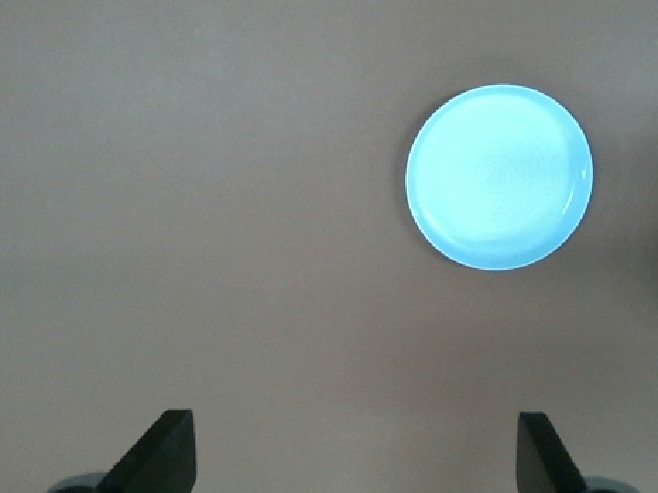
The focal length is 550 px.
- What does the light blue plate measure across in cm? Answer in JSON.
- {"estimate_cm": 18.4}
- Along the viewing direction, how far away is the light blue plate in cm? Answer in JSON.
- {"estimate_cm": 55.5}
